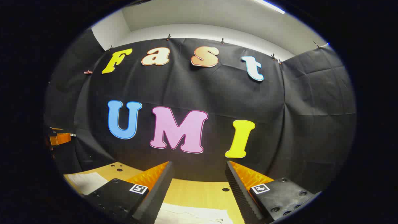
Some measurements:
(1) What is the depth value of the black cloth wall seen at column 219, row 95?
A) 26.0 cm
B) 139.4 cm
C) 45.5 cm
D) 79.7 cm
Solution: C
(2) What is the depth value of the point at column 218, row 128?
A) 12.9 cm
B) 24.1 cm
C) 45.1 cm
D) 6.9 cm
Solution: C
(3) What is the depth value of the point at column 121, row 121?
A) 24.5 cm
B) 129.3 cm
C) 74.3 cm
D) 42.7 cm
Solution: D
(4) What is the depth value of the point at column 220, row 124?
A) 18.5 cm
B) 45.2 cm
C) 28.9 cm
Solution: B
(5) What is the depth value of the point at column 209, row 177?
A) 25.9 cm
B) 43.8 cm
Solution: B
